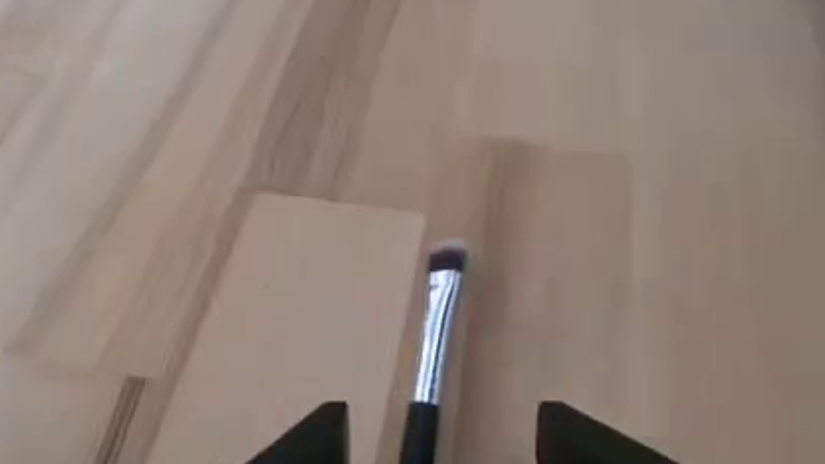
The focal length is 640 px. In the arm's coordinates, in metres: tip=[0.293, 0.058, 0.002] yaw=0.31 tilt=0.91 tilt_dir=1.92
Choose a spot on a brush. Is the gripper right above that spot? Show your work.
Brush: pixel (423, 389)
Going straight down, the gripper lands at: (445, 461)
Offset right in the picture ~ -0.004 m
Offset up in the picture ~ 0.015 m
Picture right, in the arm's axes = (cos(yaw), sin(yaw)) = (cos(0.31), sin(0.31)) = (0.952, 0.305)
Picture up, in the arm's axes = (-sin(yaw), cos(yaw)) = (-0.305, 0.952)
Move = offset right * picture right + offset up * picture up = -0.004 * (0.952, 0.305) + 0.015 * (-0.305, 0.952) = (-0.008, 0.013) m
Goal = tip + move = (0.293, 0.058) + (-0.008, 0.013) = (0.285, 0.071) m
Length of the move = sqrt((-0.008)**2 + 0.013**2) = 0.015 m
Lined up (within 0.02 m)? 0.015 < 0.02, so yes
